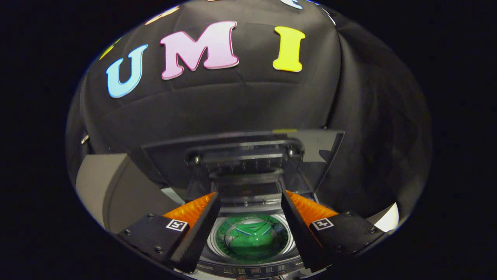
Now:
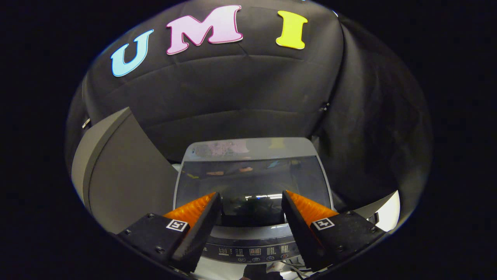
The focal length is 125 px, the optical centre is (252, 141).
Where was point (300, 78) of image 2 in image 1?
[297, 104]
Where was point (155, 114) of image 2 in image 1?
[153, 140]
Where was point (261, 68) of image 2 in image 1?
[258, 96]
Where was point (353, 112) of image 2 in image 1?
[350, 134]
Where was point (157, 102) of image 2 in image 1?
[155, 128]
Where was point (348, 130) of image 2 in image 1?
[346, 152]
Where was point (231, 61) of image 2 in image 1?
[228, 89]
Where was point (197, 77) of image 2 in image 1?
[194, 106]
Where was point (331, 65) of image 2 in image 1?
[328, 87]
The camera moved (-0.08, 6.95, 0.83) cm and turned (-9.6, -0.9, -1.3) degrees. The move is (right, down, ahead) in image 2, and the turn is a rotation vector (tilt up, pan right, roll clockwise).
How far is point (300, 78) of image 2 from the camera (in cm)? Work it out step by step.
Match in image 1: (297, 104)
Lens distortion: too large to triangulate
Depth ≈ 56.5 cm
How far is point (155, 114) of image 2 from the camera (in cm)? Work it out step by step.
Match in image 1: (153, 140)
Lens distortion: too large to triangulate
Depth ≈ 57.5 cm
